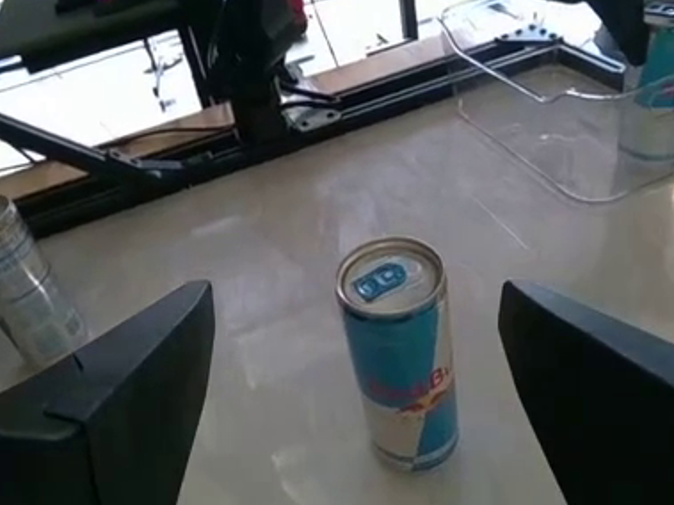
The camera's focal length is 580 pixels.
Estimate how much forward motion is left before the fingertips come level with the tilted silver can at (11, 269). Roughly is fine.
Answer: 10 in from the fingertips.
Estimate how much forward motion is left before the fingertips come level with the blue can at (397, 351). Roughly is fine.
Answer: 5 in from the fingertips.
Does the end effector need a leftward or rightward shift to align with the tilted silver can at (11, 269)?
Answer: Left, as far as I can tell.
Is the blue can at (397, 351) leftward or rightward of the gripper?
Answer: Right, no doubt.
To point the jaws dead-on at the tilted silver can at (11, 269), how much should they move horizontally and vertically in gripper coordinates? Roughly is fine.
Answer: Move the gripper 8 in left and 5 in down.
